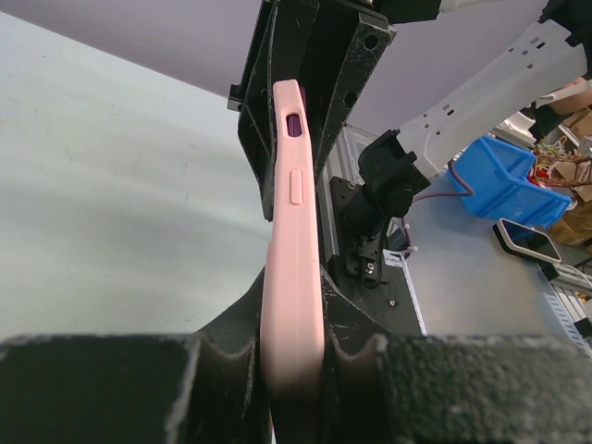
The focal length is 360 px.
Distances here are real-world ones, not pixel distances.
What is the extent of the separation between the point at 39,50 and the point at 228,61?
29.0cm

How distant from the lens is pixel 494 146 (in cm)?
79.4

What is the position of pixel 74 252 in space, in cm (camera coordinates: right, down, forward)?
(-21.4, 2.6, 34.2)

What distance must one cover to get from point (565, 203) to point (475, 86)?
533mm

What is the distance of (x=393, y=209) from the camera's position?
1.512 feet

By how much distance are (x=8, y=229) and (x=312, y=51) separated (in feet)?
1.038

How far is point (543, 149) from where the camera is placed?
366.0 cm

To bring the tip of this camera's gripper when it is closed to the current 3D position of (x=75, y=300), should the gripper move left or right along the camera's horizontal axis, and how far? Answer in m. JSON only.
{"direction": "left", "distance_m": 0.194}

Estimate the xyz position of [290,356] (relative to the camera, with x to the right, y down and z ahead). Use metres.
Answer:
(-0.002, 0.026, 0.072)

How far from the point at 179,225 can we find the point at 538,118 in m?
1.481

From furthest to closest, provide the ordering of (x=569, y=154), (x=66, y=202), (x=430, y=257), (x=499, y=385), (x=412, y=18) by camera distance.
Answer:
(x=569, y=154) → (x=430, y=257) → (x=66, y=202) → (x=412, y=18) → (x=499, y=385)

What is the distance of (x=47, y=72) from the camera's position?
48.9cm

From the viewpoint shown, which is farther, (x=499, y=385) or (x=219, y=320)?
(x=219, y=320)

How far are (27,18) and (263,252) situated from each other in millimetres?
565

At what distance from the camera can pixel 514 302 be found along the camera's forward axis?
616 mm

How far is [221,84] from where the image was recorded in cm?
69.8

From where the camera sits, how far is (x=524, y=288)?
664mm

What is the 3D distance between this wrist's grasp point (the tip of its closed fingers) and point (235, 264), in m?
0.277

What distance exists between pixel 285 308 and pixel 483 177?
2.545 ft

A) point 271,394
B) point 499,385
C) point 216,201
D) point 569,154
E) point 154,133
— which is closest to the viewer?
point 499,385

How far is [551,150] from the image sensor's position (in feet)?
12.038

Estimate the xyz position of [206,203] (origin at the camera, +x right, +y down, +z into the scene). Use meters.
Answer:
(-0.117, -0.026, 0.458)

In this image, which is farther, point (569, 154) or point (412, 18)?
point (569, 154)

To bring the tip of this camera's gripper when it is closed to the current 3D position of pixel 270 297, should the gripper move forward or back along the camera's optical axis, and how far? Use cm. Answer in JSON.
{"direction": "back", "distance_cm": 6.9}

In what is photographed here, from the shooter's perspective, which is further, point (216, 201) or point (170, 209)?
point (216, 201)

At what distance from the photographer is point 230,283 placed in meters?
0.396

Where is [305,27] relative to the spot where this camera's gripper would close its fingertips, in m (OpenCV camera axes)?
(0.005, -0.124, 0.045)
